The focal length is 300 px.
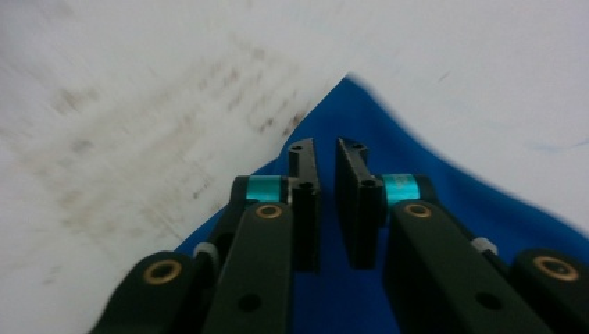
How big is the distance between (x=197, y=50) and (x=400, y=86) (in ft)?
0.361

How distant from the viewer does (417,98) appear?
149mm

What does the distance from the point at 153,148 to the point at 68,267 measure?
5.8cm

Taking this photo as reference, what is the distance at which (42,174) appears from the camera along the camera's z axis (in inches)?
5.31

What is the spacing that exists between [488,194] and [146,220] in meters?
0.144

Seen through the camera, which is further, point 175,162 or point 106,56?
point 106,56

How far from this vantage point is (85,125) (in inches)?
5.73

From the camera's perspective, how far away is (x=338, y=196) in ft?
0.350

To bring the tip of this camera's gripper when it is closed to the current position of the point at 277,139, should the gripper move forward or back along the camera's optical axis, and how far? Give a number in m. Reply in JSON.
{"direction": "forward", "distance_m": 0.027}

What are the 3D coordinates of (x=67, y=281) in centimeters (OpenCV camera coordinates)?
(-8.7, 4.4, 11.5)

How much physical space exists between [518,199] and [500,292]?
96 mm

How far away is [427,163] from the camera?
0.128 meters

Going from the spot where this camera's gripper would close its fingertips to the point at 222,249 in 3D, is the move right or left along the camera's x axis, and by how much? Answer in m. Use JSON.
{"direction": "left", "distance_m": 0.026}

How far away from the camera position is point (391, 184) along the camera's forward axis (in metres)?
0.087

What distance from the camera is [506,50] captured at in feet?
0.529

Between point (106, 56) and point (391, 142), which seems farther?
point (106, 56)

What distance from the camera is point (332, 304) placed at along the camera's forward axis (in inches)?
3.93

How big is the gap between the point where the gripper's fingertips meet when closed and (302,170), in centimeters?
2.3

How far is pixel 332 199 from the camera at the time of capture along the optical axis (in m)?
0.116

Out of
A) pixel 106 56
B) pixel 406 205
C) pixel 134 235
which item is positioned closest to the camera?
pixel 406 205

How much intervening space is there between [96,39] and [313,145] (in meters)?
0.151

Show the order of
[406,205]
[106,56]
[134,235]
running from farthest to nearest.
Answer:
[106,56] → [134,235] → [406,205]

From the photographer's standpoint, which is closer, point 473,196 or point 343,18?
point 473,196

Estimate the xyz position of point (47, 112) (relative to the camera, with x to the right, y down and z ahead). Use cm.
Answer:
(-12.3, -2.8, 15.0)

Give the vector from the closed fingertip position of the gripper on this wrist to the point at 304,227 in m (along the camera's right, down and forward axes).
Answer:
(-0.006, 0.008, -0.030)

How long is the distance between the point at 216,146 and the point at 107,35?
0.339 feet

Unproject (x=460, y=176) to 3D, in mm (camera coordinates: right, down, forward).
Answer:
(72, 4, 130)
